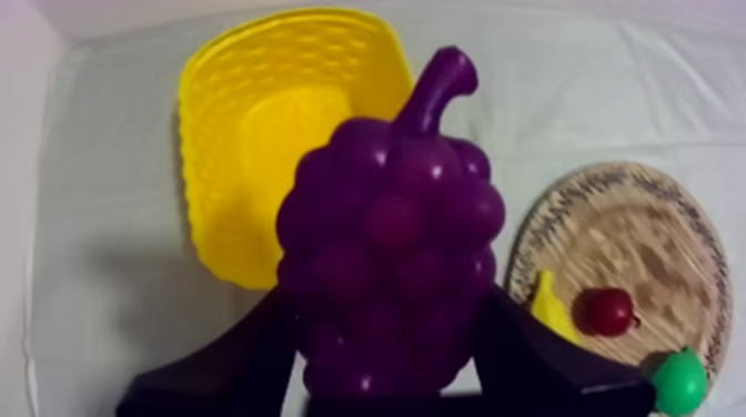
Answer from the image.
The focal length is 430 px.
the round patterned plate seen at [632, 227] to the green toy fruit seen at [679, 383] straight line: 18 centimetres
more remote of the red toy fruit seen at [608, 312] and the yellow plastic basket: the yellow plastic basket
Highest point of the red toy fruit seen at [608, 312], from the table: 5 centimetres
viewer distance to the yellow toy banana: 36 centimetres
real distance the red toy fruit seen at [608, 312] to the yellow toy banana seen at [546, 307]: 7 centimetres
